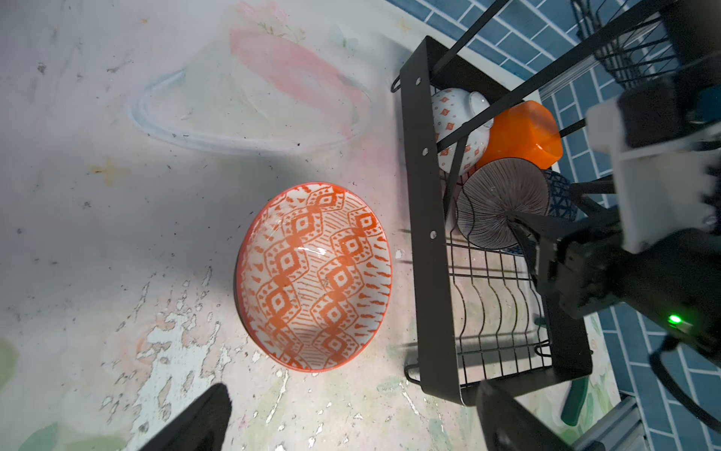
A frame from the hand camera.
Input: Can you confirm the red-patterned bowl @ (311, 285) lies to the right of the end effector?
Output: No
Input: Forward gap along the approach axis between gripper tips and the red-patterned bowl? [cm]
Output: 11.7 cm
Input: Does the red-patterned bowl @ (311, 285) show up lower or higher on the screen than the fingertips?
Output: Higher
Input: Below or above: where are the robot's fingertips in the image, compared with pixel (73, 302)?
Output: Below
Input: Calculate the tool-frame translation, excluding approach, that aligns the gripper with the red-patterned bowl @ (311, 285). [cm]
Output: 3.1 cm left, then 3.7 cm down
